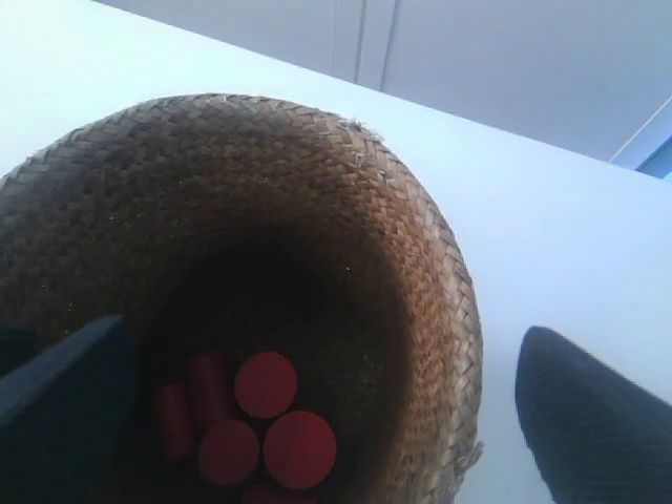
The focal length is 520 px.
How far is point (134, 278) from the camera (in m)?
0.375
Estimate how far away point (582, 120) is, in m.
1.104
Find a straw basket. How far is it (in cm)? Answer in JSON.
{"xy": [244, 225], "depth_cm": 39.3}
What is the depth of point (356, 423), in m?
0.432
